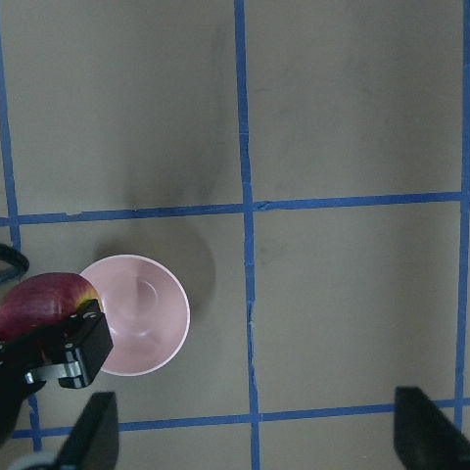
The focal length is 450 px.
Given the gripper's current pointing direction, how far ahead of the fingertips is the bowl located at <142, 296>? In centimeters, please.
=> 32.0 centimeters
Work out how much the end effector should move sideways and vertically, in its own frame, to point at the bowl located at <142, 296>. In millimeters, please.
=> Left: 97 millimeters, then down: 39 millimeters
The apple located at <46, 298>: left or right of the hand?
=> Left
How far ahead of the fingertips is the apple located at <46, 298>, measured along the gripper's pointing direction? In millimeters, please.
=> 150 millimeters
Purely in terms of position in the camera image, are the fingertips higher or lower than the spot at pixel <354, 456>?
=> Higher
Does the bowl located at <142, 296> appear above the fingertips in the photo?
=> Yes
